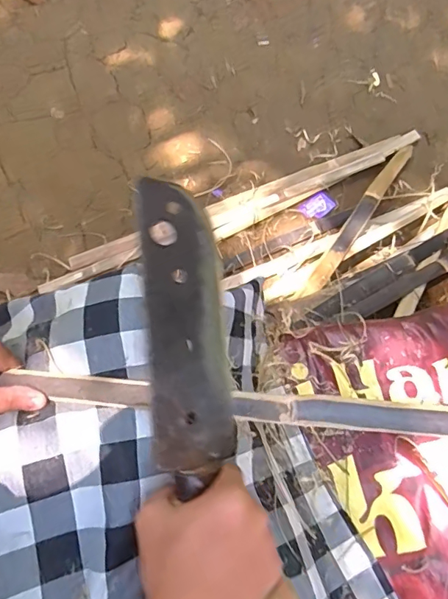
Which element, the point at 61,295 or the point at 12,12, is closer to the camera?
the point at 61,295

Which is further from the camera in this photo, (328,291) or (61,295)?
(328,291)

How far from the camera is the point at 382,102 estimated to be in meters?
1.28

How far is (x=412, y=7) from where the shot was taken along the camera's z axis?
4.537 feet

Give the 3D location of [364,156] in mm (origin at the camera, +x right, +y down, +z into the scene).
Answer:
(360, -366, 1197)

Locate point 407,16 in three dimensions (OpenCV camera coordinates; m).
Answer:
(0.551, -0.846, 1.368)

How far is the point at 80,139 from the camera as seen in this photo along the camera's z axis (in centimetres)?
127.8

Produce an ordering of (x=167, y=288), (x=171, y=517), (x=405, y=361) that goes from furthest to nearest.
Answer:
1. (x=405, y=361)
2. (x=167, y=288)
3. (x=171, y=517)

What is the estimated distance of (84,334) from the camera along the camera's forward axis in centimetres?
39.7

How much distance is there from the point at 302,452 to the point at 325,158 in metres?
0.88

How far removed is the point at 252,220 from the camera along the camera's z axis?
3.825 feet

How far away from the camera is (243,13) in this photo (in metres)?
1.42

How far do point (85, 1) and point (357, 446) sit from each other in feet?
4.87

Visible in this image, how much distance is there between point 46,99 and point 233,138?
54.9 cm

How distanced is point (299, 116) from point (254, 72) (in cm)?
21.1

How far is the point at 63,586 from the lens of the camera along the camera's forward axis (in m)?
0.37

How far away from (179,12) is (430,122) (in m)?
0.80

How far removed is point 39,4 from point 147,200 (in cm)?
150.1

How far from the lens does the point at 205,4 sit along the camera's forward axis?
1415mm

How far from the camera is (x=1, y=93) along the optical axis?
4.506 feet

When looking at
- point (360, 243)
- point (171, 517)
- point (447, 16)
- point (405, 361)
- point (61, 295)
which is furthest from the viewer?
point (447, 16)

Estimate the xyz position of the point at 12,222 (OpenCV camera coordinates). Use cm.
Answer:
(-51.1, -18.7, 118.6)

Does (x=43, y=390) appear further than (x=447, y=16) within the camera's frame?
No
